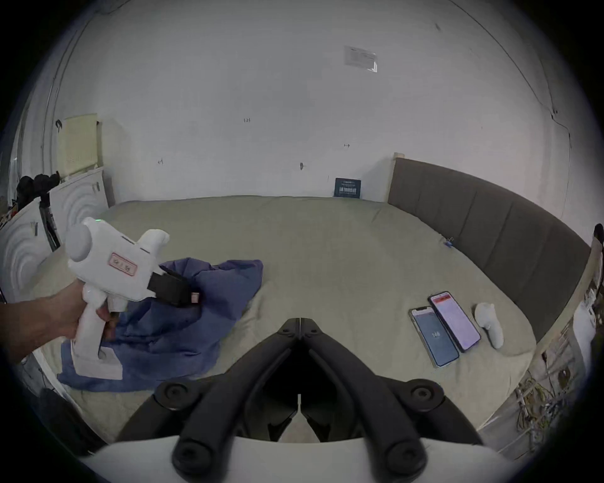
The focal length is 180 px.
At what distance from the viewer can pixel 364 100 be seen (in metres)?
0.836

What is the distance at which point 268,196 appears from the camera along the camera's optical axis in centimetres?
102.7

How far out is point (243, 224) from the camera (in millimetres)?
640

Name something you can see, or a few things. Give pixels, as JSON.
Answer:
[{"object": "white controller", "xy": [488, 325]}, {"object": "shirt", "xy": [225, 287]}, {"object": "grey headboard", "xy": [490, 229]}]

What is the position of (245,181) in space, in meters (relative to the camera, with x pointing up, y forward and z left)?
(0.377, 1.036, 0.350)

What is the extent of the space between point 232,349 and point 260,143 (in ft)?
3.396

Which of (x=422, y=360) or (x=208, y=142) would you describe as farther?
(x=208, y=142)

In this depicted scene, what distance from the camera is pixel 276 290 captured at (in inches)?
14.33

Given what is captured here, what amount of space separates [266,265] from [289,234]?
7.15 inches

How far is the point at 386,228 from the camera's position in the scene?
66.4 cm

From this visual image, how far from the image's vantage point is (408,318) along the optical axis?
12.01 inches

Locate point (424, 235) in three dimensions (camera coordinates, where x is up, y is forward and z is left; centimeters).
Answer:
(2.7, 59.6, -48.0)

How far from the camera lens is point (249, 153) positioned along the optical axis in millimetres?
959

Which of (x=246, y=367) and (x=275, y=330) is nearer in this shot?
(x=246, y=367)

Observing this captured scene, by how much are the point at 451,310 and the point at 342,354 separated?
1.370 feet

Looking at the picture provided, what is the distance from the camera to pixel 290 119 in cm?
88.4

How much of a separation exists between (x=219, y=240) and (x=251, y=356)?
52.0cm

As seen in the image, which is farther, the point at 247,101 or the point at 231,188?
the point at 231,188
